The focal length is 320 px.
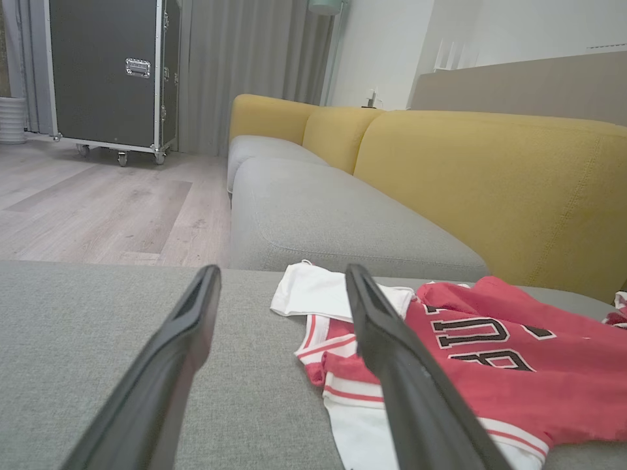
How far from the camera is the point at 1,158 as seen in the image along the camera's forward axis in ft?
6.180

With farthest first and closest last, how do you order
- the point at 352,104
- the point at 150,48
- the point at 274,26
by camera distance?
the point at 274,26 → the point at 352,104 → the point at 150,48

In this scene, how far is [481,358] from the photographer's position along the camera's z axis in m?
0.288

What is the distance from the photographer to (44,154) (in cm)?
215.7

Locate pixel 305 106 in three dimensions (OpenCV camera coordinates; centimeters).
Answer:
(-7.2, -105.7, 269.0)

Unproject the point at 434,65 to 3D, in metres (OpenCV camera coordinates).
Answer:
(0.641, -0.908, 1.804)

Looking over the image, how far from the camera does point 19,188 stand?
4.846 feet

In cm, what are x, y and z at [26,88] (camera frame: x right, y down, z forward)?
(-266.5, -138.1, 269.4)

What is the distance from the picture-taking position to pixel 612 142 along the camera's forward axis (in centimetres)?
66.9

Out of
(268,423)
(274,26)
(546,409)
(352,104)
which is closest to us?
(268,423)

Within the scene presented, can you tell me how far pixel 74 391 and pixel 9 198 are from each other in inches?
67.93

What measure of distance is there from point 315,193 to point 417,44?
137.0 cm

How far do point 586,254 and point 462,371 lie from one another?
2.142ft

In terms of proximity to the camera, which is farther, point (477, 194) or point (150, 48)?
point (150, 48)

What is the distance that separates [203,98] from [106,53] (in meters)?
1.262

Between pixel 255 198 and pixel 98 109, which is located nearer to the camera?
pixel 255 198

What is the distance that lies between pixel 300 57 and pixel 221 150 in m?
1.242

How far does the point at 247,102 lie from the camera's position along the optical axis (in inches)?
101.71

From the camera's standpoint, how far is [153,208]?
156.9 cm

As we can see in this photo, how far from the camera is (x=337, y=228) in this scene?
2.315ft

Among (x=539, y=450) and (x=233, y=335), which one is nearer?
(x=539, y=450)

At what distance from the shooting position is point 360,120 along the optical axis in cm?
170.9

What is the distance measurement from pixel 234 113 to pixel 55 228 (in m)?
1.792
